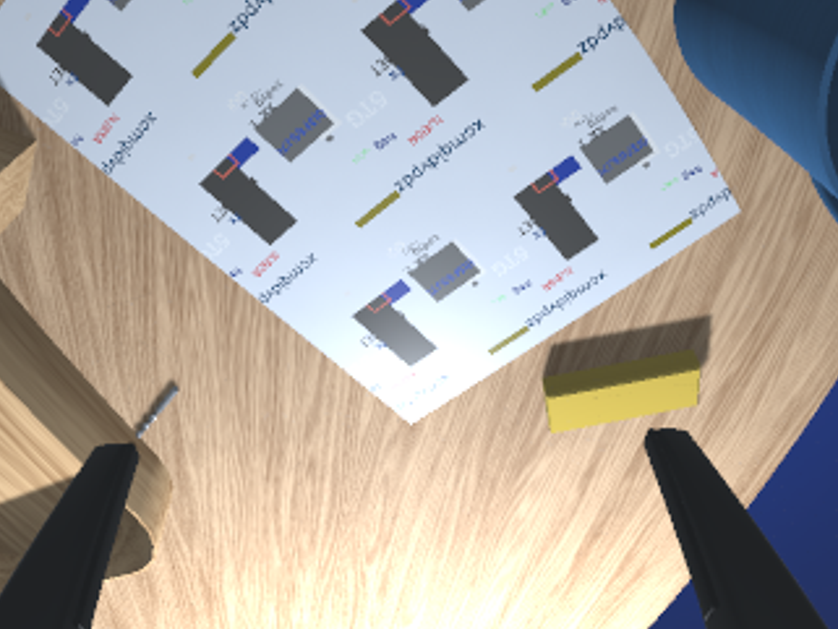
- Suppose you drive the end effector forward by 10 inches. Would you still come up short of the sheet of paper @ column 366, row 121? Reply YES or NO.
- NO
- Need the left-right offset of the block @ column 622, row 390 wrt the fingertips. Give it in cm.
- From here, 12.4 centimetres right.
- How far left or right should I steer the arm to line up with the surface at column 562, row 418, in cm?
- 9.4 centimetres right, roughly.
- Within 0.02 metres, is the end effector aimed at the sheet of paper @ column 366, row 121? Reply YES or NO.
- YES
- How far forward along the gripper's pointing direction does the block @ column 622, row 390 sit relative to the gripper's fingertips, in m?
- Approx. 0.168 metres.
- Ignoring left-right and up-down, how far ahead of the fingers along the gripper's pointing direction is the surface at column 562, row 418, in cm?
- Looks like 16.9 centimetres.
